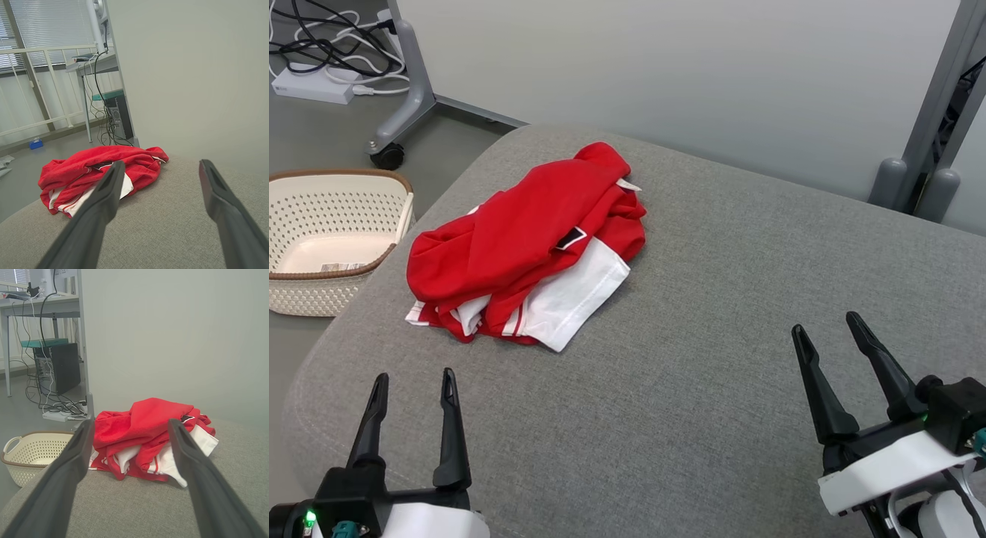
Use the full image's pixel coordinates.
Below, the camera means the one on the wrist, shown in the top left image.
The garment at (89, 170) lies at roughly 35 centimeters from the camera.
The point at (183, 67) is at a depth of 74 centimeters.
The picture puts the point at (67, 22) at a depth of 234 centimeters.
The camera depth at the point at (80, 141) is 231 centimeters.
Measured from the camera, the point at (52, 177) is 36 centimeters away.
